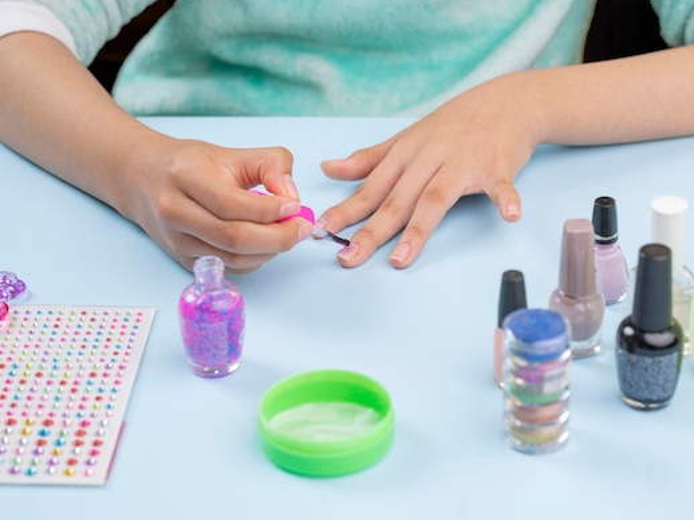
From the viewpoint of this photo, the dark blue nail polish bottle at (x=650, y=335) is 34.6 inches away.
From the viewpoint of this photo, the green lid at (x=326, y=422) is 34.8 inches away.
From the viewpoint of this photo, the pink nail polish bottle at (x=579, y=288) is 36.2 inches away.
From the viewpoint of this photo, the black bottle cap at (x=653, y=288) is 34.1 inches away.
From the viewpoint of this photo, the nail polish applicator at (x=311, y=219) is 39.6 inches away.
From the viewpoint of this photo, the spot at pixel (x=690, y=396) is 35.7 inches away.
